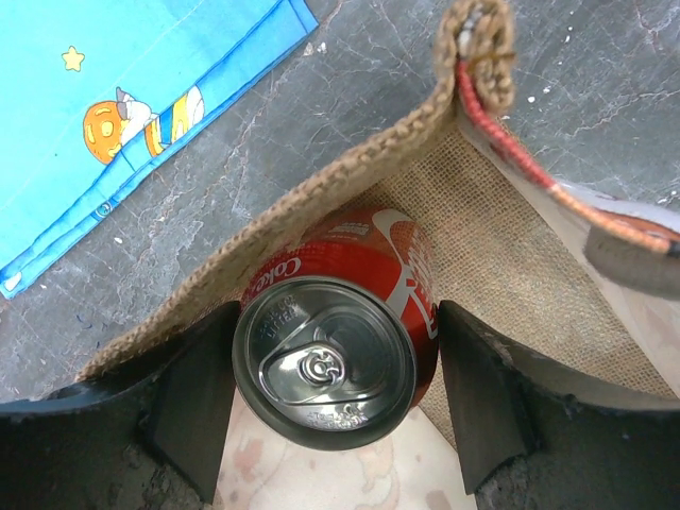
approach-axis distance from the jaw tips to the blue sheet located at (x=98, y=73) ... 137 mm
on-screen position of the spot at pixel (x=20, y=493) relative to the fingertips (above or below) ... below
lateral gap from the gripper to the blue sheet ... 131 mm to the left
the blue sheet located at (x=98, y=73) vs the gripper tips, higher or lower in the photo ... higher
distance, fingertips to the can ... 39 mm
